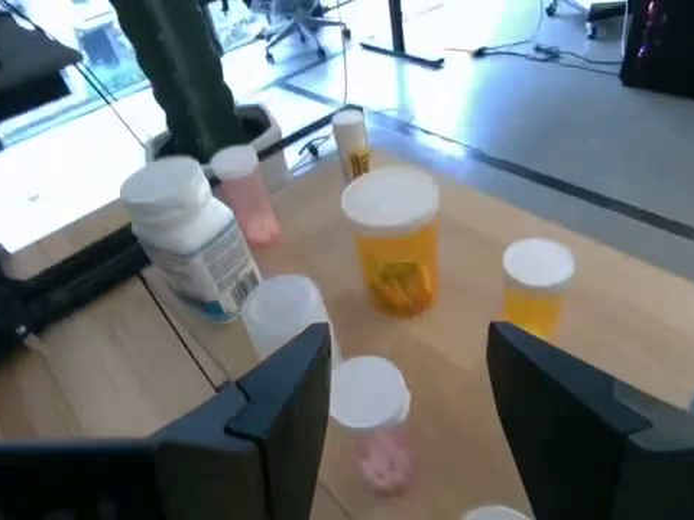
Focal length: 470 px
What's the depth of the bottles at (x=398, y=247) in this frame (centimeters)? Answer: It's about 21.1 cm away.
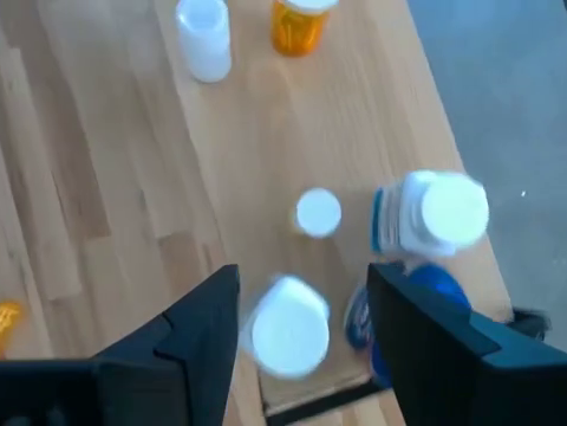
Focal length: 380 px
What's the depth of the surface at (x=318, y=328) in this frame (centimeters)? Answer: It's about 19.0 cm away.
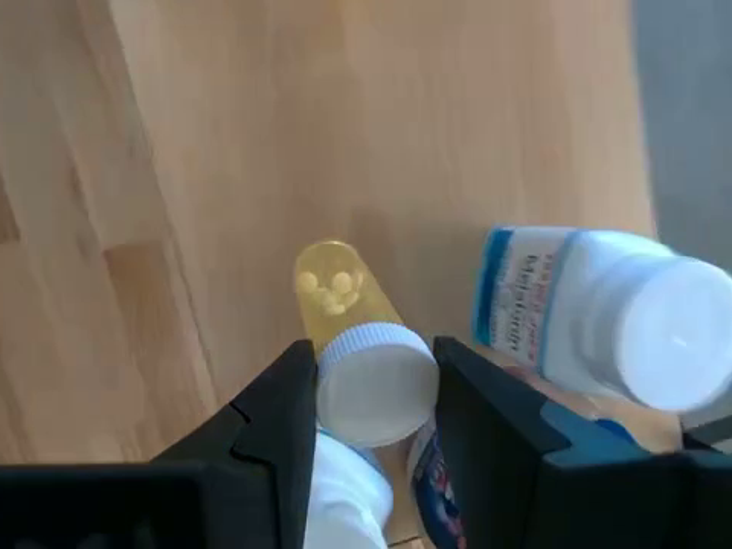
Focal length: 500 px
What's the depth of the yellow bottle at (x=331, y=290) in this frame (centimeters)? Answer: It's about 15.7 cm away.
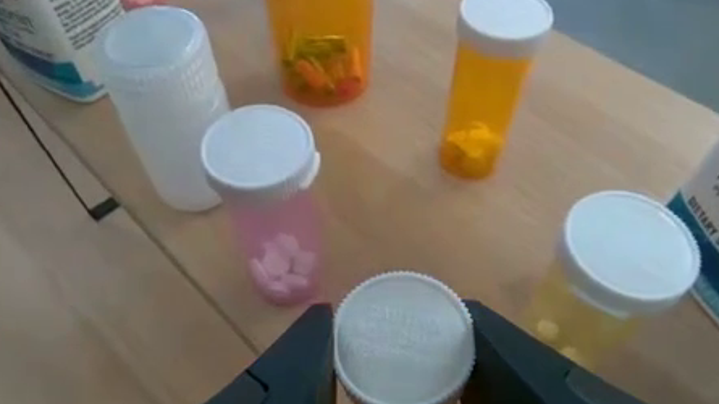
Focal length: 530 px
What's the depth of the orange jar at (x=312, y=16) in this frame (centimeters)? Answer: It's about 18.5 cm away.
